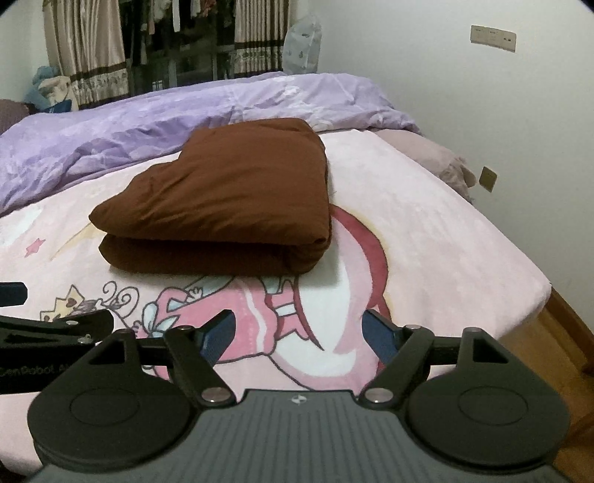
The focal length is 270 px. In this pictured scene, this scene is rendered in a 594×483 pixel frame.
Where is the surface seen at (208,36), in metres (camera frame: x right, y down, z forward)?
(-1.089, -2.485, 2.431)

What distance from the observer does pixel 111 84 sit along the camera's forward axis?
1639mm

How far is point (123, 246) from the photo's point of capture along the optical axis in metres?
0.28

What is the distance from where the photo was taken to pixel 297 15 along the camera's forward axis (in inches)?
76.66

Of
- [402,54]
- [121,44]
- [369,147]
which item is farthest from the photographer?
[121,44]

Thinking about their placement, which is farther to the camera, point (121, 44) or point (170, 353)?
point (121, 44)

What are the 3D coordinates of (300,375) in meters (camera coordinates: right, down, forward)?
(0.001, 0.109, 0.219)

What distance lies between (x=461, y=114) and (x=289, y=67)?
1789mm

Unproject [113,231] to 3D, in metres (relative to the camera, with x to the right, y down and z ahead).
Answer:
(-0.211, -0.018, 0.261)

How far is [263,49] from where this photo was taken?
6.785ft

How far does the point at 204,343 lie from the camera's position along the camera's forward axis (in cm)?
9.3

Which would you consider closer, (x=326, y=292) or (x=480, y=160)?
(x=326, y=292)

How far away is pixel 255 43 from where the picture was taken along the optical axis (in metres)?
2.01

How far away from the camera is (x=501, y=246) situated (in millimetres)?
344

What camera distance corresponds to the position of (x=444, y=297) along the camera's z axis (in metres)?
0.28

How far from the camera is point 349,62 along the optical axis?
1.71m

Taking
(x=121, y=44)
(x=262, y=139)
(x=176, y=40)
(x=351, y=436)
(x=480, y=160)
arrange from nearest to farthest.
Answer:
(x=351, y=436) → (x=262, y=139) → (x=480, y=160) → (x=121, y=44) → (x=176, y=40)

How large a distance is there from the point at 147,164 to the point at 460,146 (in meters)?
1.28

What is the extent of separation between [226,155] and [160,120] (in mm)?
452

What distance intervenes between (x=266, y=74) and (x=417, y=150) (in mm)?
1643

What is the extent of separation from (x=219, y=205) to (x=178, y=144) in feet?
1.51

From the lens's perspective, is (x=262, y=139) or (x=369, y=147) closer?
(x=262, y=139)

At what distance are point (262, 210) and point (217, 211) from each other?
0.04 meters
